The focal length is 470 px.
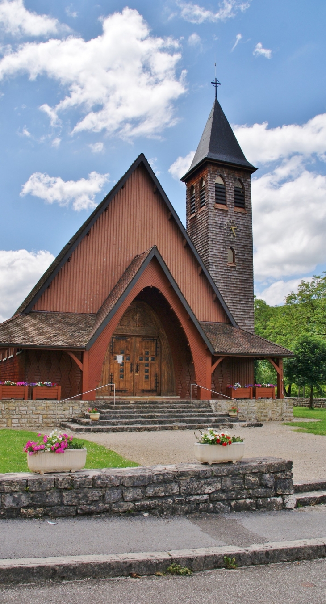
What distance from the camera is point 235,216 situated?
951 inches

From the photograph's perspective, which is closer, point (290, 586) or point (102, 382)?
point (290, 586)

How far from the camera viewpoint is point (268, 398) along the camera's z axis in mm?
19141

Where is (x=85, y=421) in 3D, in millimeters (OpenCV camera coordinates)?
(-2324, 3570, 13961)

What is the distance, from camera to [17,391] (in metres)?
15.1

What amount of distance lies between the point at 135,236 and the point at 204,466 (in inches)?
595

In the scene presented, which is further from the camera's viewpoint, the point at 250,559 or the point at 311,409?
the point at 311,409

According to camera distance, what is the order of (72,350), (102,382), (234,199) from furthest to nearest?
1. (234,199)
2. (102,382)
3. (72,350)

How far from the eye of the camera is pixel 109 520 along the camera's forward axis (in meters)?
5.19

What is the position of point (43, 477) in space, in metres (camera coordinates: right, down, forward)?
(-1.33, 1.96, 5.18)

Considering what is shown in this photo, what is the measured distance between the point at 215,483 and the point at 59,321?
12333 millimetres

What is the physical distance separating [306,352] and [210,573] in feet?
71.3

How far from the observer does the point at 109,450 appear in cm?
966

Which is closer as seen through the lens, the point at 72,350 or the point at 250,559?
the point at 250,559

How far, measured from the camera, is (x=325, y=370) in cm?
2409

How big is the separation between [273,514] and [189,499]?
112cm

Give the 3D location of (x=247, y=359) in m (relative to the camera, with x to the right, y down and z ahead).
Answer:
(3.84, 2.62, 21.09)

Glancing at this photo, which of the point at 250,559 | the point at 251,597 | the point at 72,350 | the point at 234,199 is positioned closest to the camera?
the point at 251,597

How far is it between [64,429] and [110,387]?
4612mm

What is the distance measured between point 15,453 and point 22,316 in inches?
354

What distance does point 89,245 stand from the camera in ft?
62.4

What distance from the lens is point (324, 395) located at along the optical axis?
3666 cm

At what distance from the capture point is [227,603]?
3604 millimetres
